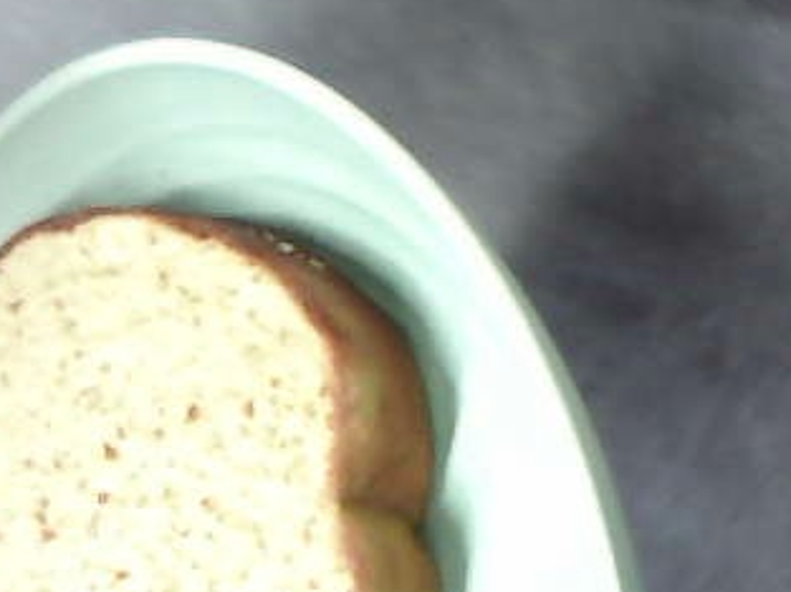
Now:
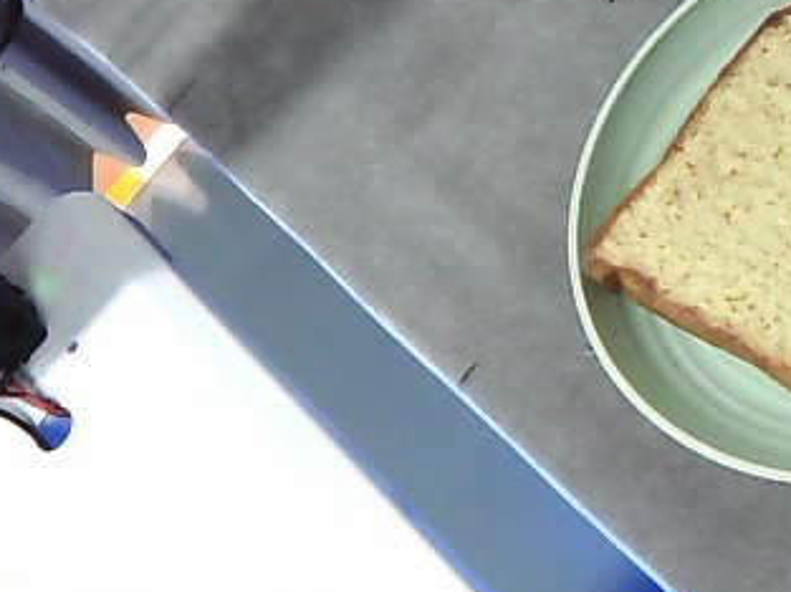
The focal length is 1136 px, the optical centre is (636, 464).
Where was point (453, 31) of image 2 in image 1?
hidden
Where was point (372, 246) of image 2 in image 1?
hidden
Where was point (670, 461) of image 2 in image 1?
out of view
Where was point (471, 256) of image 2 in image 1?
hidden
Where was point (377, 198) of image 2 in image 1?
hidden
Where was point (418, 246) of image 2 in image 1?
hidden
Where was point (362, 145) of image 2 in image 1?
hidden
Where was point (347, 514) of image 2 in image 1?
out of view
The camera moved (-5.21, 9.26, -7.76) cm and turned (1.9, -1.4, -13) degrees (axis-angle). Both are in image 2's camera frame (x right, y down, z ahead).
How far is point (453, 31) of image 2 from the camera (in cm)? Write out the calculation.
Same point in image 1: hidden, so can't triangulate
Estimated depth ≈ 46.5 cm
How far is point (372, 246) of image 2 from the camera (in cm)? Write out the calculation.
Same point in image 1: hidden, so can't triangulate
Estimated depth ≈ 44.6 cm
